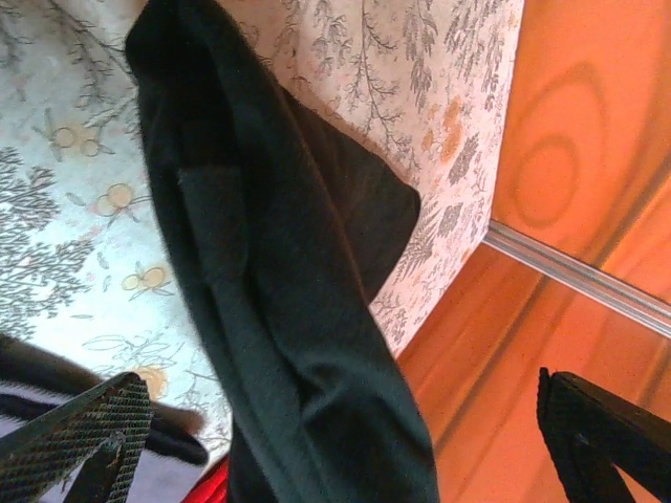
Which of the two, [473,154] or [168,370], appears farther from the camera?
[473,154]

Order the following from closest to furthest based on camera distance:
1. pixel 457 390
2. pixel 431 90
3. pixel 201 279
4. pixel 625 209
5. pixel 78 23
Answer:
pixel 201 279, pixel 78 23, pixel 431 90, pixel 625 209, pixel 457 390

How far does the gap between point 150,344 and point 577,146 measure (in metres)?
0.519

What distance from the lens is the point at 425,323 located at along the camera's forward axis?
713mm

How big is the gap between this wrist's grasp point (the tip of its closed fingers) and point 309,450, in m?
0.018

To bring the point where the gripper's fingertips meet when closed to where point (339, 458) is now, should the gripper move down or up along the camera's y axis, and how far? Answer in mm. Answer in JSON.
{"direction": "down", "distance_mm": 17}

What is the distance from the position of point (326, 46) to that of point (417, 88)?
4.35 inches

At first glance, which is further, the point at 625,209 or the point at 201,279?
the point at 625,209

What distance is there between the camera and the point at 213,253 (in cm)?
8.6

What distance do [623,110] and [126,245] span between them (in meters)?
0.488

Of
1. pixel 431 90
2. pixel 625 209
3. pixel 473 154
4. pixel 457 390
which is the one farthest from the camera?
pixel 457 390

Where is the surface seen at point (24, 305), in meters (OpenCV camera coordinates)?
(-0.115, 0.020, 0.149)

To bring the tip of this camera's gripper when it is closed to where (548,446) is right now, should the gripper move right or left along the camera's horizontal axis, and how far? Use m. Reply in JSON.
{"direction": "right", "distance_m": 0.046}

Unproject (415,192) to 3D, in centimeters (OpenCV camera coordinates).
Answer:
(7.4, -5.4, 37.9)

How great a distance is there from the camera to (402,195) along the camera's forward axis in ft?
1.146

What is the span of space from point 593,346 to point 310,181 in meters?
0.712

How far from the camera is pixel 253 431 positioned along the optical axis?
0.101 meters

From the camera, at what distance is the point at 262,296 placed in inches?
3.62

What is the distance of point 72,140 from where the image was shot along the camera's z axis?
0.442ft

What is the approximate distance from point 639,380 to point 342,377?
2.314ft

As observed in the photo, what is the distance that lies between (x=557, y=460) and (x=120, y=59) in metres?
0.168

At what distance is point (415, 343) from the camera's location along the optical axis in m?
0.699

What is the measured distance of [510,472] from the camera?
0.591m

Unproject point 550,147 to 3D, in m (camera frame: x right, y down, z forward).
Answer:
(0.280, -0.135, 0.528)

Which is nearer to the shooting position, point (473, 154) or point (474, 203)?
point (473, 154)

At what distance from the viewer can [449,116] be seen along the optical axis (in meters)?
0.360

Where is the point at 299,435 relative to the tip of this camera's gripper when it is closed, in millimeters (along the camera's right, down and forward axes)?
(-11, 12, 3)
